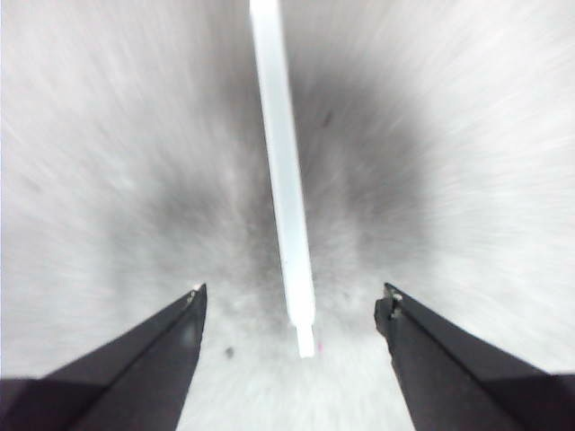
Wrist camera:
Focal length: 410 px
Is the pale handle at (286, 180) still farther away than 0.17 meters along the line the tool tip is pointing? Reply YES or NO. NO
